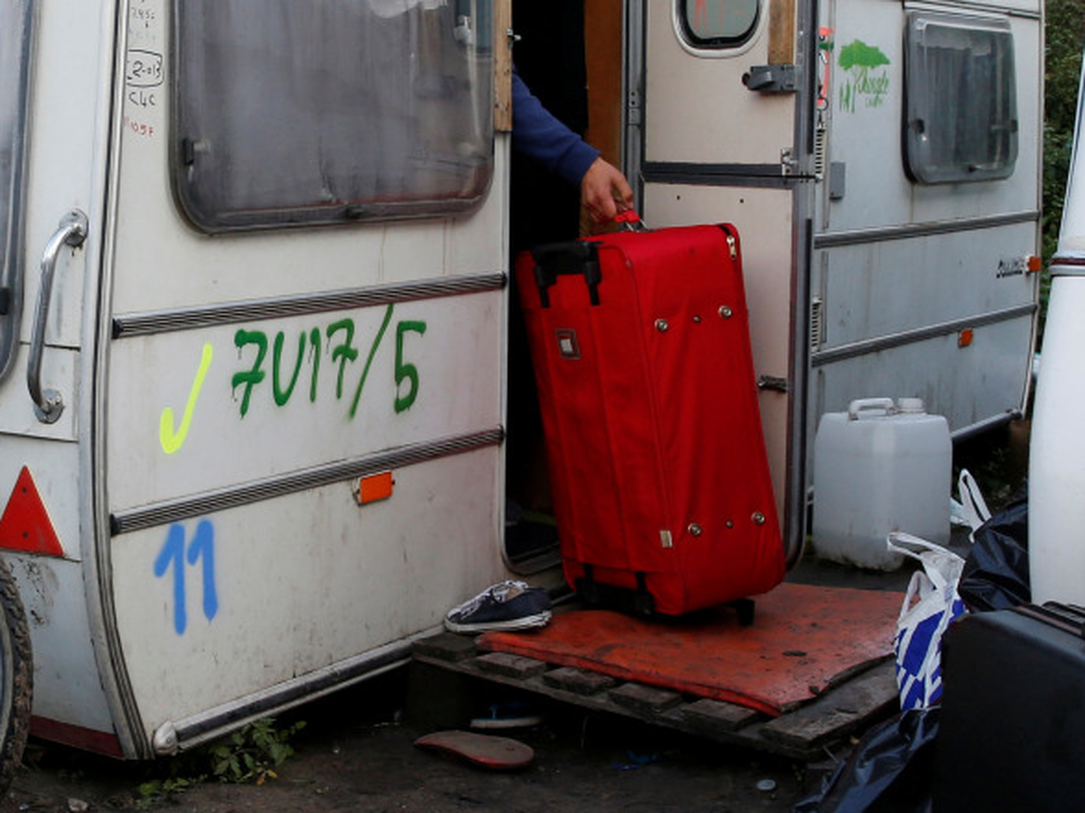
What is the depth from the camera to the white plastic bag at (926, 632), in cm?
358.8
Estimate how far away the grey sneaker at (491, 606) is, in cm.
471.5
